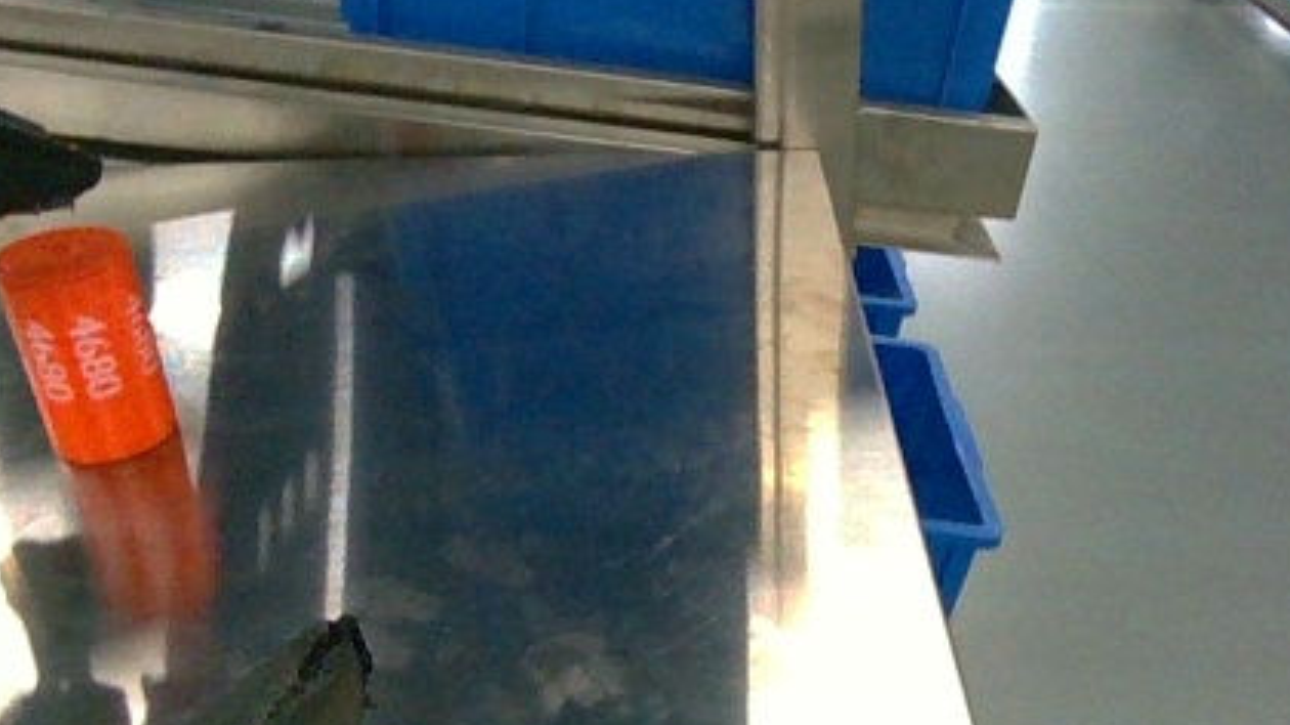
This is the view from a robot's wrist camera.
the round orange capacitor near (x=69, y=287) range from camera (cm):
44.4
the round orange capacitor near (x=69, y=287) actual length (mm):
90
